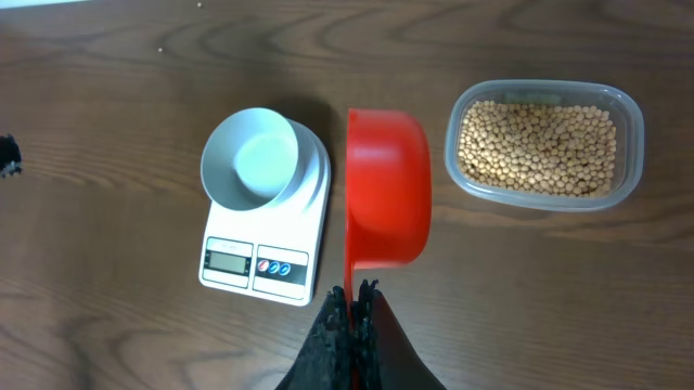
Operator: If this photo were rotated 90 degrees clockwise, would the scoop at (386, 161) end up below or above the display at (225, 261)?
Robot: below
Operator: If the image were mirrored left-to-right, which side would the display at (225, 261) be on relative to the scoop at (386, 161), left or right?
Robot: right
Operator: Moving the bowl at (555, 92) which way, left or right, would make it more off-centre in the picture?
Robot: right
